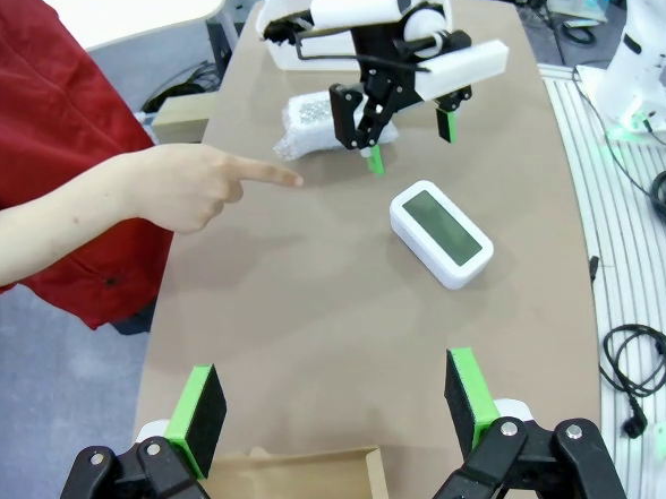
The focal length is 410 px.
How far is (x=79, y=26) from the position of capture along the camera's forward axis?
94.4 cm

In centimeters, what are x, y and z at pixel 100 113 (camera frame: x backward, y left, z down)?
(-53.2, 35.2, -20.7)

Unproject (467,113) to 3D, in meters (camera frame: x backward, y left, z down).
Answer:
(-0.625, -0.220, -0.222)

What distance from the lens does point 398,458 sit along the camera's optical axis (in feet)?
1.400

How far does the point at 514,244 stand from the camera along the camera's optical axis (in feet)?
1.714

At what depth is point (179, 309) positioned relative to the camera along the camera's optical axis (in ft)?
1.743

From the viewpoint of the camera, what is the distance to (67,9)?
103.6cm

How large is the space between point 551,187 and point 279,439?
515mm

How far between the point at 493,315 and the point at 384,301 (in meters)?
0.140

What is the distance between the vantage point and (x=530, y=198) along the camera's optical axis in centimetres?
54.9

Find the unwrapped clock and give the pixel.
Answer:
(441,231)

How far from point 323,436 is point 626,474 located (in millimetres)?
512

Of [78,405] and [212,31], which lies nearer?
[78,405]

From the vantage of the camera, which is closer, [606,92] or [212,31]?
[606,92]

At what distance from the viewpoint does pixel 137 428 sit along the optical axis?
1.521ft

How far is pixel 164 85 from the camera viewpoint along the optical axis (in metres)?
2.126

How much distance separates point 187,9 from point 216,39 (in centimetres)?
90.1

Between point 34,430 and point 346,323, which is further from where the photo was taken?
point 34,430
